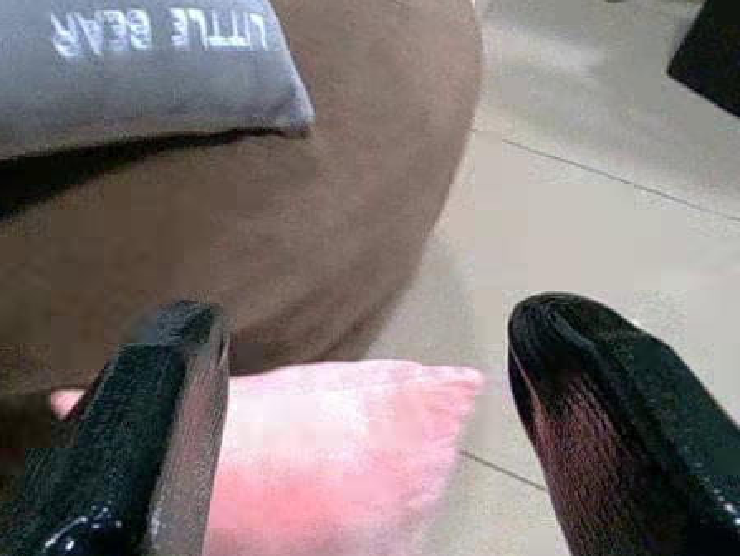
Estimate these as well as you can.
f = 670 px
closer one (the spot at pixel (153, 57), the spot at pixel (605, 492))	spot at pixel (605, 492)
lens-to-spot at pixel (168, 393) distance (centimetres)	6.9
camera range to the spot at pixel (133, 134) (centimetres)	44.6
